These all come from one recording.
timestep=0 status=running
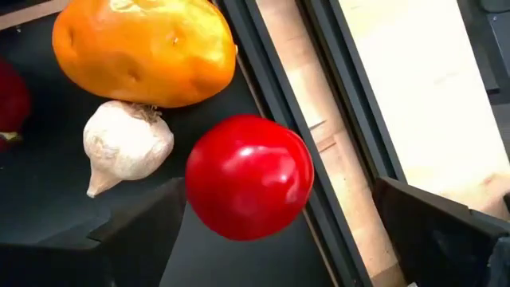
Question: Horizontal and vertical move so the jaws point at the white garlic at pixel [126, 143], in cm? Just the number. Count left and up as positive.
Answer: 8.2, 0.8

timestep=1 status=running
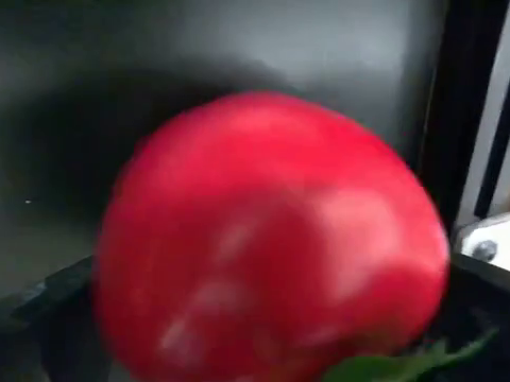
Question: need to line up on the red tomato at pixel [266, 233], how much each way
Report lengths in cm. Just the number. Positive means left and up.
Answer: 0.6, 2.7

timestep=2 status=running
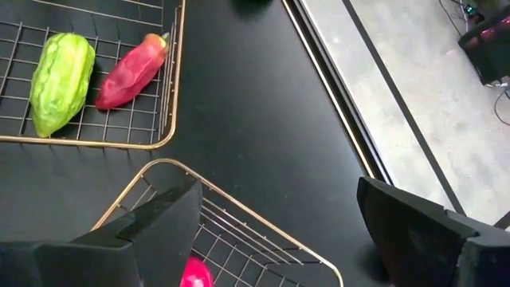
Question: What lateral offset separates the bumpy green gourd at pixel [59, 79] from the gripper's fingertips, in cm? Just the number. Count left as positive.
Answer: 23.6

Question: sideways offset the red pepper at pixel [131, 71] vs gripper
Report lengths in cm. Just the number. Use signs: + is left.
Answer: 17.7

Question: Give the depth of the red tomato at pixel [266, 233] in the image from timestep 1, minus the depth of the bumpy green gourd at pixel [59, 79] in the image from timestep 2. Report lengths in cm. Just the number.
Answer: -22.4

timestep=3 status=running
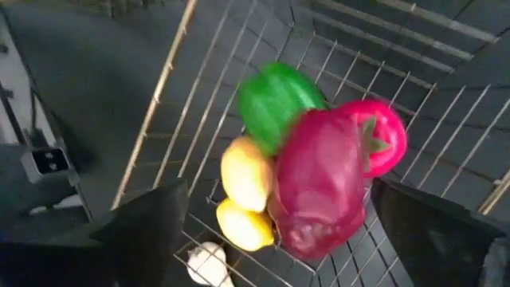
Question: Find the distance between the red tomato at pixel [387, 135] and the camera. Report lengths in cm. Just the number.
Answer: 19.6

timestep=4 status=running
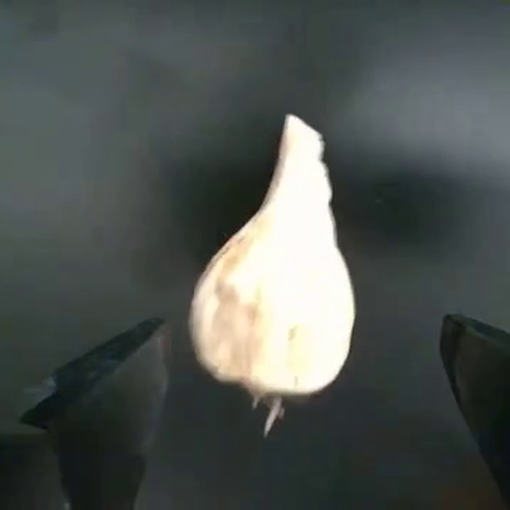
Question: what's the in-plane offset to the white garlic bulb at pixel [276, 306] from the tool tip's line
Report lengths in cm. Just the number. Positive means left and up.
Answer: 0.9, 0.6

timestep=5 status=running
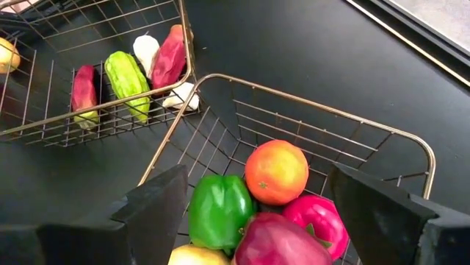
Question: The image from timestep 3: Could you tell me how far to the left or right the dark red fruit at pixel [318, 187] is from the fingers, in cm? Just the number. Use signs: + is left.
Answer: -3.0

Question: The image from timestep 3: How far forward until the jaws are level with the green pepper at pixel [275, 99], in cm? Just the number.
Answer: 12.3

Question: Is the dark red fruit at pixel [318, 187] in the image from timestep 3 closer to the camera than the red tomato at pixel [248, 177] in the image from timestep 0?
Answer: no

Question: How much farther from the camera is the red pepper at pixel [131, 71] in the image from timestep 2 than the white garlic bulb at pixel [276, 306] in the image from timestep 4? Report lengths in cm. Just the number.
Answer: 22.0

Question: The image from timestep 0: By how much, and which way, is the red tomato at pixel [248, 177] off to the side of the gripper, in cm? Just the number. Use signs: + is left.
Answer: 1.6

